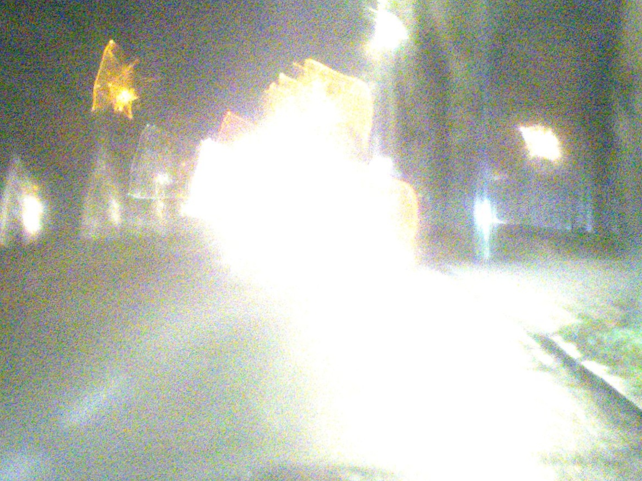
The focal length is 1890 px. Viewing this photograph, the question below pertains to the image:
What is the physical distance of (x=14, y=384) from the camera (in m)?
14.0

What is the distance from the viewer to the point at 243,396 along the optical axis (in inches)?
519

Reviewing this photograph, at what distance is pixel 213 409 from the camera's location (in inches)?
506

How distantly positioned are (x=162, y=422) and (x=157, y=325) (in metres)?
7.46

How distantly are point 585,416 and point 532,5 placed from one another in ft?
91.9

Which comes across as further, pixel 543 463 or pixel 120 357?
pixel 120 357

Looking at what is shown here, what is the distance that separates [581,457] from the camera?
34.2 ft

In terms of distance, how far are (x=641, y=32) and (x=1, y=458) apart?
7.00 metres

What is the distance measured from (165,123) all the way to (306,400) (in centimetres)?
4379

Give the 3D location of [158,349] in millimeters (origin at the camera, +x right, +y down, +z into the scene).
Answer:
(-1401, 939, 16379)

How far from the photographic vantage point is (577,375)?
47.3ft

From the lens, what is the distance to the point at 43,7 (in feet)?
149

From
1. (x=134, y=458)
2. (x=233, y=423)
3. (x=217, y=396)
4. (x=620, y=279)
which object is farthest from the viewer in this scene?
(x=620, y=279)

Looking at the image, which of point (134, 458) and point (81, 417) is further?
point (81, 417)

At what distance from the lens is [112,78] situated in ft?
146

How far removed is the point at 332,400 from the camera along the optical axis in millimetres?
12904

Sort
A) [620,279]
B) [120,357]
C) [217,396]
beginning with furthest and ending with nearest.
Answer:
[120,357] > [620,279] > [217,396]

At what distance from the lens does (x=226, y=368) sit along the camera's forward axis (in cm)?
1484

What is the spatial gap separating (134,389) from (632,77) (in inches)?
185

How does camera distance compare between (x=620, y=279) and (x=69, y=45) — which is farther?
(x=69, y=45)

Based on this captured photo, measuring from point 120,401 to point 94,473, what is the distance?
3191 millimetres

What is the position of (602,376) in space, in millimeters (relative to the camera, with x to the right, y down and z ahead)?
(2065, 994, 13858)

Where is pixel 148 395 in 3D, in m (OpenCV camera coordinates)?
(-1.20, 1.07, 13.16)
